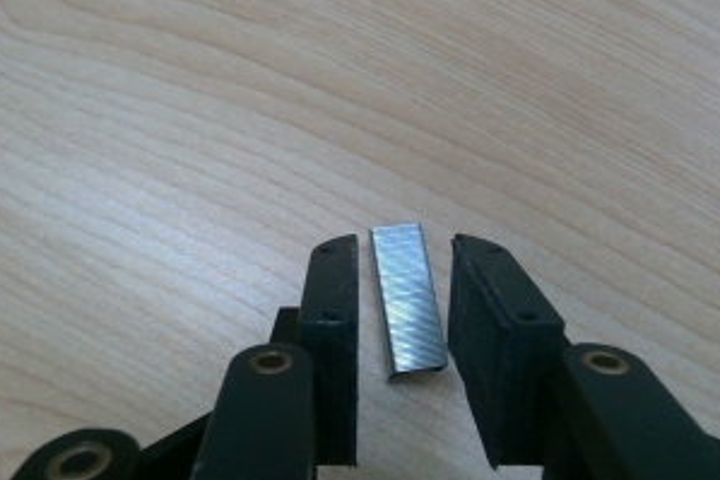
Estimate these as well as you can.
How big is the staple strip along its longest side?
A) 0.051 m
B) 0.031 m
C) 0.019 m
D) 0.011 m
B
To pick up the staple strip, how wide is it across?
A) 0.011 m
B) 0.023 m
A
